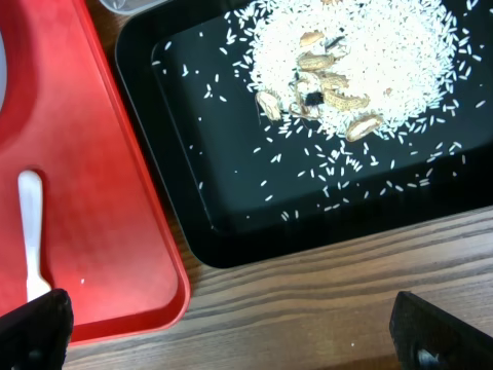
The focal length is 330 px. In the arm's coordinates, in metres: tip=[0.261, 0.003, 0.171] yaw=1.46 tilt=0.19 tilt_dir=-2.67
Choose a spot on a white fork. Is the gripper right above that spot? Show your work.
White fork: at (30, 183)
Going straight down, the gripper lands at: (255, 168)
Gap right in the picture ≈ -0.195 m
Gap up in the picture ≈ -0.020 m
Picture right, in the arm's axes = (cos(yaw), sin(yaw)) = (cos(1.46), sin(1.46)) = (0.111, 0.994)
Picture up, in the arm's axes = (-sin(yaw), cos(yaw)) = (-0.994, 0.111)
Move = gap right × picture right + gap up × picture up = -0.195 × (0.111, 0.994) + (-0.020) × (-0.994, 0.111) = (-0.002, -0.196) m
New position = tip + move = (0.261, 0.003) + (-0.002, -0.196) = (0.259, -0.193) m
Distance to move = √((-0.002)² + (-0.196)²) = 0.196 m
Lined up (within 0.02 m)? 0.196 ≥ 0.02, so no
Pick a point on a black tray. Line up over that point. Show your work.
Black tray: at (200, 134)
Going straight down, the gripper lands at: (255, 168)
Gap right in the picture ≈ -0.044 m
Gap up in the picture ≈ 0.026 m
Picture right, in the arm's axes = (cos(yaw), sin(yaw)) = (cos(1.46), sin(1.46)) = (0.111, 0.994)
Picture up, in the arm's axes = (-sin(yaw), cos(yaw)) = (-0.994, 0.111)
Move = gap right × picture right + gap up × picture up = -0.044 × (0.111, 0.994) + 0.026 × (-0.994, 0.111) = (-0.031, -0.041) m
New position = tip + move = (0.261, 0.003) + (-0.031, -0.041) = (0.230, -0.038) m
Distance to move = √((-0.031)² + (-0.041)²) = 0.051 m
Lined up to begin with (within 0.02 m)? 0.051 ≥ 0.02, so no
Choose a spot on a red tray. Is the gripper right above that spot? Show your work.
Red tray: at (62, 134)
Going straight down, the gripper lands at: (255, 168)
Gap right in the picture ≈ -0.163 m
Gap up in the picture ≈ 0.023 m
Picture right, in the arm's axes = (cos(yaw), sin(yaw)) = (cos(1.46), sin(1.46)) = (0.111, 0.994)
Picture up, in the arm's axes = (-sin(yaw), cos(yaw)) = (-0.994, 0.111)
Move = gap right × picture right + gap up × picture up = -0.163 × (0.111, 0.994) + 0.023 × (-0.994, 0.111) = (-0.041, -0.159) m
New position = tip + move = (0.261, 0.003) + (-0.041, -0.159) = (0.220, -0.156) m
Distance to move = √((-0.041)² + (-0.159)²) = 0.164 m
Lined up (within 0.02 m)? 0.164 ≥ 0.02, so no
